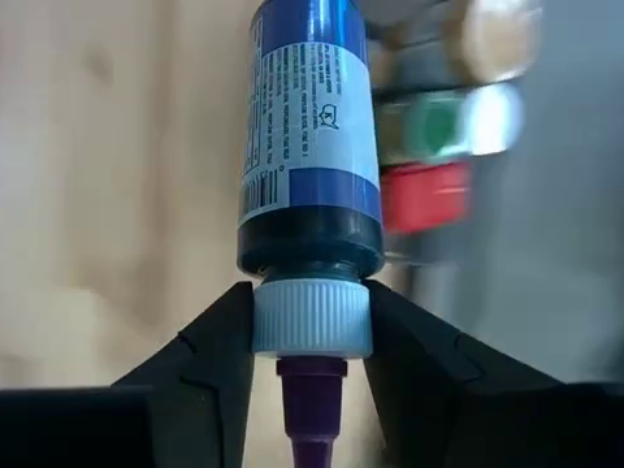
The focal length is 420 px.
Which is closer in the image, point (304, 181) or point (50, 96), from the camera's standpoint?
point (304, 181)

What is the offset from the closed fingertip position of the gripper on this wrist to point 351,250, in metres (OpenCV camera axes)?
(0.007, -0.015, -0.021)

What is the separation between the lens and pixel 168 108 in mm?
290

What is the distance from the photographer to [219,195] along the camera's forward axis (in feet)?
1.05

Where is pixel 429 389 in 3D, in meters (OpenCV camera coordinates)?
(0.019, 0.025, 0.069)

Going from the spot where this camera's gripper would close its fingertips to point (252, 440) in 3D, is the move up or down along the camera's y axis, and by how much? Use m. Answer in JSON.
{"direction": "down", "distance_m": 0.165}

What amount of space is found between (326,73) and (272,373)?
31.7 centimetres

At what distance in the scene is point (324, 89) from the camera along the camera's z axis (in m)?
0.10

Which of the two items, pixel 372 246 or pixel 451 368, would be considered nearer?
pixel 451 368

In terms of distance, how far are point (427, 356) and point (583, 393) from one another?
0.099 feet

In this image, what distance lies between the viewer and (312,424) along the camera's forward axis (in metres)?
0.08

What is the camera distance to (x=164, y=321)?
0.32m

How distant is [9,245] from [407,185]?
0.27 m

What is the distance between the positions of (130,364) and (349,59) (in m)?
0.29

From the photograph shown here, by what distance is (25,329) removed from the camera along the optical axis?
0.888 feet

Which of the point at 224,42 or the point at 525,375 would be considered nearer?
the point at 525,375

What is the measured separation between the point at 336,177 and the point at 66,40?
257 mm

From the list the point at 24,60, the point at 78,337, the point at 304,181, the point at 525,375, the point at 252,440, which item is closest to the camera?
the point at 525,375

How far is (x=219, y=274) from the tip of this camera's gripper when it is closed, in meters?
0.23

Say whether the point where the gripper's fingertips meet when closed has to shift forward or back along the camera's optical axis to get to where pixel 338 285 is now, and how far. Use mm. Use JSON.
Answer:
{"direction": "back", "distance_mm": 24}

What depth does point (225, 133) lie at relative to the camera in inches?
12.31

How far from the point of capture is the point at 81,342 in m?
0.29

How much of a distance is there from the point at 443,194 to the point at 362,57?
218 millimetres

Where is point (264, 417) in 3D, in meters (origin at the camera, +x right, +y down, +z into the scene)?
(-0.043, 0.164, 0.372)

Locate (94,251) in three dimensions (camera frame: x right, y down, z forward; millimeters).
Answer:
(-153, 12, 283)

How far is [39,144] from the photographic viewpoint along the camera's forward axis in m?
0.26

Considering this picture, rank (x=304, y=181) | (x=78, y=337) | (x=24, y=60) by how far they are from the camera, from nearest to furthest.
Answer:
(x=304, y=181) < (x=24, y=60) < (x=78, y=337)
